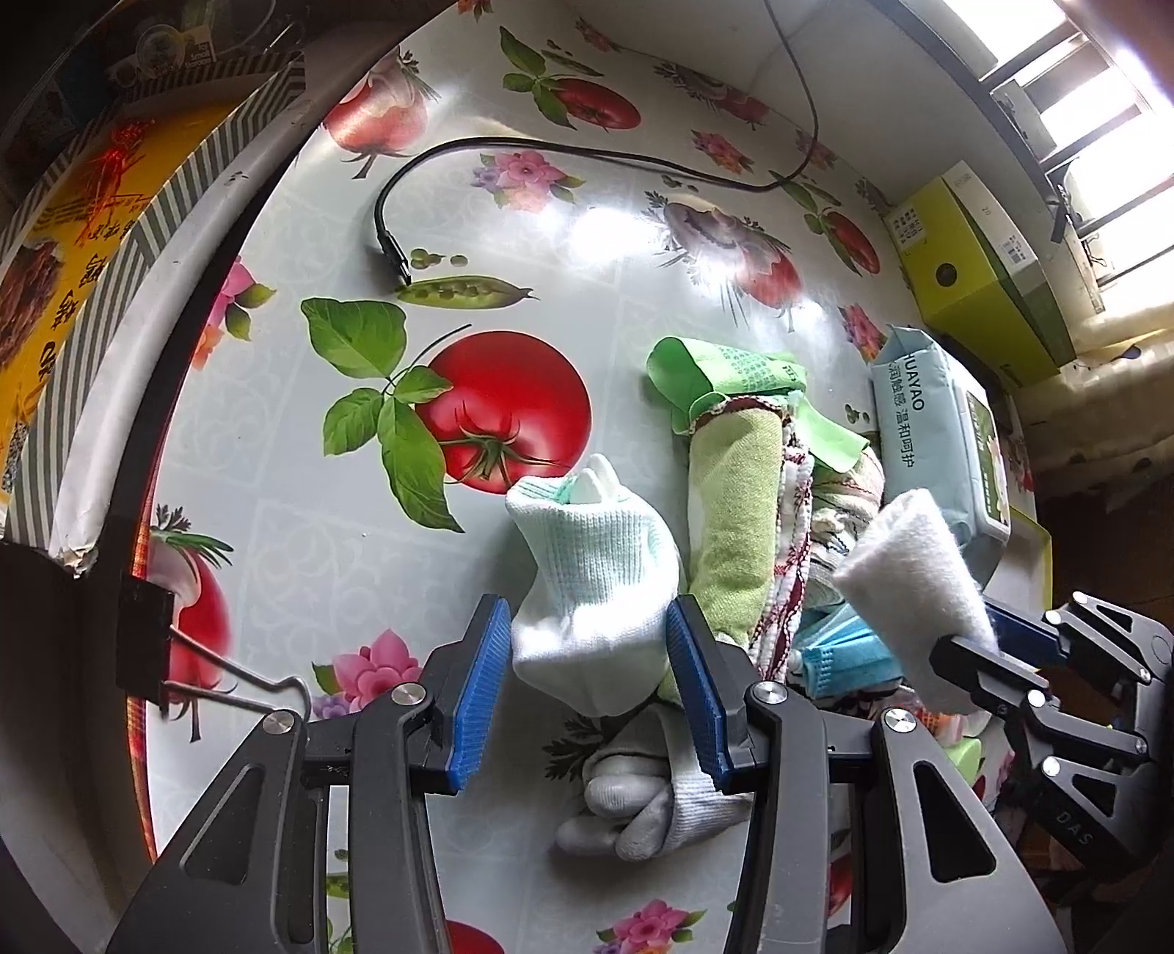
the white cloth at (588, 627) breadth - 45 mm.
